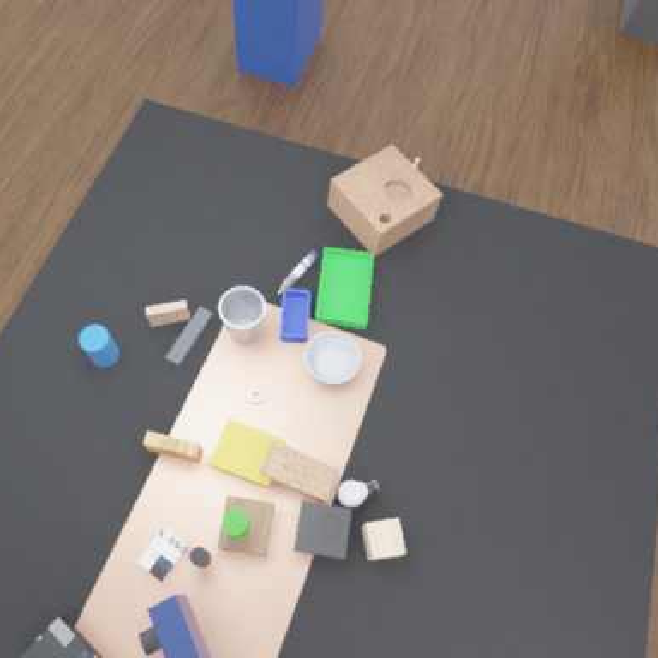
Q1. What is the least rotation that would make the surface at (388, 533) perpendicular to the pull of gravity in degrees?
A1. 0 deg

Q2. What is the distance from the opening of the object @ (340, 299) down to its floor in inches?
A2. 0.6 inches

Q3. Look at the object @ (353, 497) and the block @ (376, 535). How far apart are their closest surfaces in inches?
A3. 1.0 inches

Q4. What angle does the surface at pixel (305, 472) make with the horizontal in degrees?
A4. 18 deg

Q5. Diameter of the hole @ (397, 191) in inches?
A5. 1.9 inches

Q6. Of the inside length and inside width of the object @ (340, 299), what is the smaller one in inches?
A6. 3.1 inches

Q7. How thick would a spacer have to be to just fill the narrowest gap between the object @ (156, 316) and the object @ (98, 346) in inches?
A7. 2.5 inches

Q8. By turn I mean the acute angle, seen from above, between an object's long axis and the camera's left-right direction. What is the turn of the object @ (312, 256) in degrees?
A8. 53 deg

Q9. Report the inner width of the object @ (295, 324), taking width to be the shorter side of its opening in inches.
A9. 1.4 inches

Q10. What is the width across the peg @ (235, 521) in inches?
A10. 1.3 inches

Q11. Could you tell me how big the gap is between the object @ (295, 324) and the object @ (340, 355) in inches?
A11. 0.5 inches

